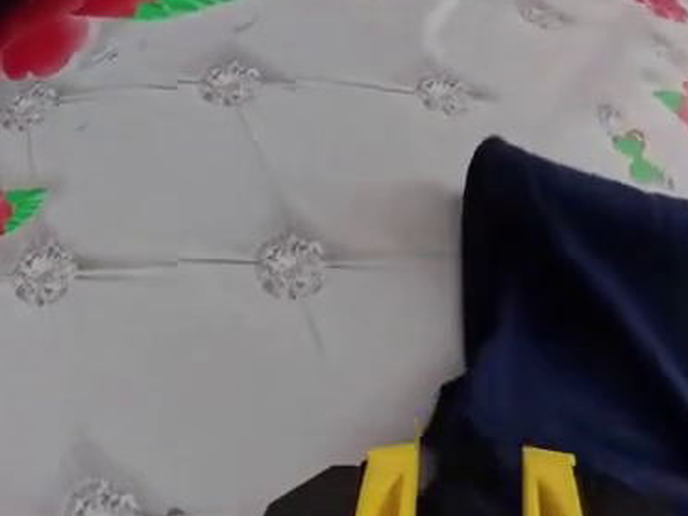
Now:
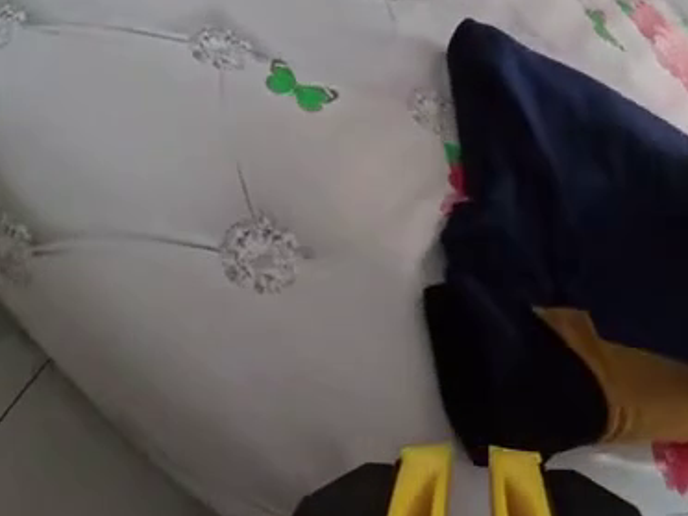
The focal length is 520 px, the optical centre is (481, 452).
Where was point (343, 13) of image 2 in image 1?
[242, 363]
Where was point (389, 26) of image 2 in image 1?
[312, 355]
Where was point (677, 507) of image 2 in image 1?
out of view
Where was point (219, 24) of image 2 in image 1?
[88, 471]
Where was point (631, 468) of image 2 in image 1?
out of view
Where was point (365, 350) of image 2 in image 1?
out of view
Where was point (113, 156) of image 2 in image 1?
out of view
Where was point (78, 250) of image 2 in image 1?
out of view
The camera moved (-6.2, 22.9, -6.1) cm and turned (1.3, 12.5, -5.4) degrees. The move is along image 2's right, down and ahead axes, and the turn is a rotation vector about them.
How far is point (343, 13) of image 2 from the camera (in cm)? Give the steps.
Match in image 1: (242, 363)
Lens distortion: too large to triangulate
Depth ≈ 25.4 cm
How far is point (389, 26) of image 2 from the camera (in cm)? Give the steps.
Match in image 1: (312, 355)
Lens distortion: too large to triangulate
Depth ≈ 27.2 cm
